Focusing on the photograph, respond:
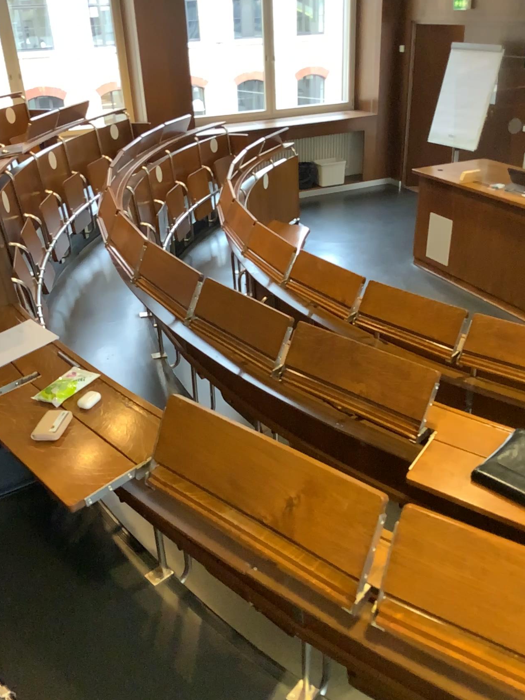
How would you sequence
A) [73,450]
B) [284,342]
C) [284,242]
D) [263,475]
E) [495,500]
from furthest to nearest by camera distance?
[284,242] → [284,342] → [495,500] → [73,450] → [263,475]

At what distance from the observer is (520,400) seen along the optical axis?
8.81ft

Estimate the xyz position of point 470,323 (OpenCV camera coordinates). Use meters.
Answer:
(0.85, -0.11, 2.68)

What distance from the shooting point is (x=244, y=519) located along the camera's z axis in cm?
133

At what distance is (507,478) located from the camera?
69.6 inches

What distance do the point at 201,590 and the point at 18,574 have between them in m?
0.63

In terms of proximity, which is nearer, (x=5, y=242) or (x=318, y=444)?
(x=5, y=242)

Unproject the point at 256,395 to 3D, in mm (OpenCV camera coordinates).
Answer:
(-24, 196, 2862)

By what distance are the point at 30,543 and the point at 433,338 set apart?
1798mm

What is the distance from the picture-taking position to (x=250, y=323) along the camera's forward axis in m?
2.45

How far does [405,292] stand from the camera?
2.93m

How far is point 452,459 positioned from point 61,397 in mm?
1091

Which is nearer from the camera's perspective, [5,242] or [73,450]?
[73,450]

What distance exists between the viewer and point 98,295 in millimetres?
4950

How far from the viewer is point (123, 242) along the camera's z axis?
11.3 ft

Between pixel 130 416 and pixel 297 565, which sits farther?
pixel 130 416

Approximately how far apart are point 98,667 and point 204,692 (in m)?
0.33

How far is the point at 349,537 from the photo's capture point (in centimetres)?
117

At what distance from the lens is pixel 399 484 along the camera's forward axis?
6.98 feet

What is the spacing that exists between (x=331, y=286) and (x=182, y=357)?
869 mm

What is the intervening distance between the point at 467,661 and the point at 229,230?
11.3 feet

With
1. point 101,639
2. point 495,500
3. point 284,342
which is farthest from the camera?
point 284,342

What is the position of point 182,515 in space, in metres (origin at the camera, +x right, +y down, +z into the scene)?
(-0.18, 0.38, 1.50)
